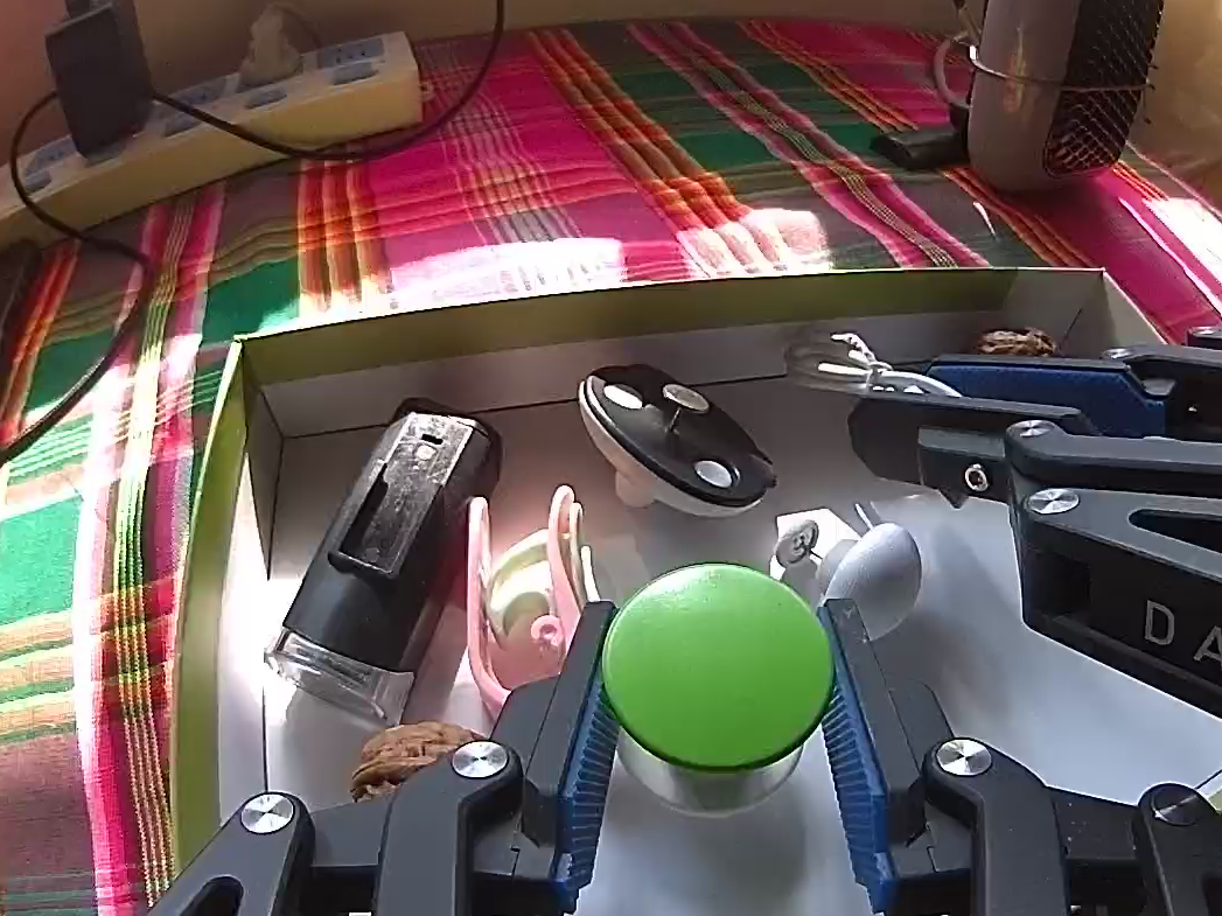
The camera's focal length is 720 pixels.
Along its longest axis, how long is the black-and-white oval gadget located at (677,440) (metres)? 0.045 metres
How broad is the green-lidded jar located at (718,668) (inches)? 1.3 inches
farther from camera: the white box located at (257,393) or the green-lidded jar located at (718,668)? The white box
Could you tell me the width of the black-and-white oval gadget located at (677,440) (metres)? 0.030 metres
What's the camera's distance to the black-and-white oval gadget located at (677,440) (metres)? 0.152 metres
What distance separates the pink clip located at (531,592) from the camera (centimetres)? 12.9 centimetres
